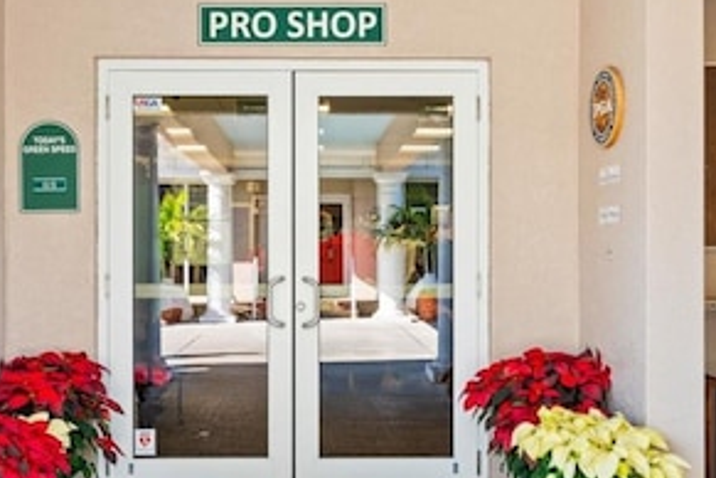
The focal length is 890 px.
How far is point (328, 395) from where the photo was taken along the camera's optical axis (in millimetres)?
4551

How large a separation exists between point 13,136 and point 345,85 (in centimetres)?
169

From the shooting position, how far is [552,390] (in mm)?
3911

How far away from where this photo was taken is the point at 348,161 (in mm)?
4601

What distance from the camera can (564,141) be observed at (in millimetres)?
4580

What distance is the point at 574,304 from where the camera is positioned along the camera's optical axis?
453 centimetres

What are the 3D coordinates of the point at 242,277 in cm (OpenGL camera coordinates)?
(-61, -20, -459)

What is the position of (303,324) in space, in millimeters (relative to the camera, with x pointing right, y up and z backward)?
(-282, -440, -4531)

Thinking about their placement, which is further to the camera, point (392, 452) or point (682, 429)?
point (392, 452)

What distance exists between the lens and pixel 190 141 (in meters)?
4.60

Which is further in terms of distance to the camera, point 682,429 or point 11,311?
point 11,311

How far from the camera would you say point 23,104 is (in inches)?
174

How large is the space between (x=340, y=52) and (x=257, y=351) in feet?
5.17

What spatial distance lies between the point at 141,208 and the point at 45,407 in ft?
3.95

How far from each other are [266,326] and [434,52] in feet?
5.34

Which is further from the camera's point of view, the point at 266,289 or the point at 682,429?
the point at 266,289

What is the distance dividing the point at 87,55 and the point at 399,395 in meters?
2.35

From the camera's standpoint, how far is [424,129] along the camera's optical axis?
4654mm

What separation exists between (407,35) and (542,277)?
1396 millimetres

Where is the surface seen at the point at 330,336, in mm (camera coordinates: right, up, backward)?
(-144, -508, -4568)

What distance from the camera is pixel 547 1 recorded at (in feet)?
15.1
